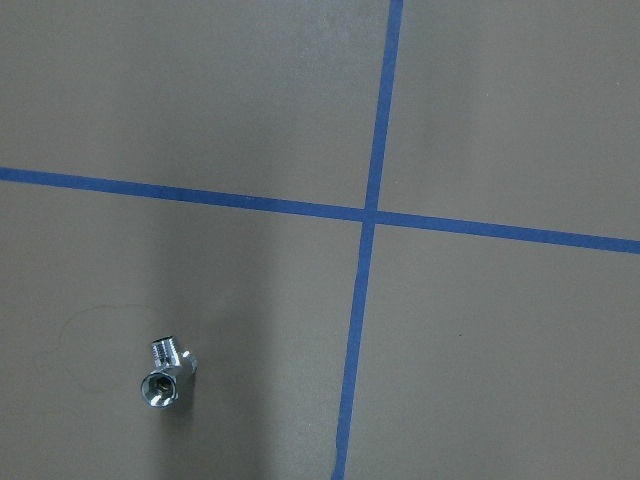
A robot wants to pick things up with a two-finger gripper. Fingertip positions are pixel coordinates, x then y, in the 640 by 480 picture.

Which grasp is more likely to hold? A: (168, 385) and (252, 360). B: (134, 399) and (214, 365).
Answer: B

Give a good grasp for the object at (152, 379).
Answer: [[137, 373], [198, 357]]

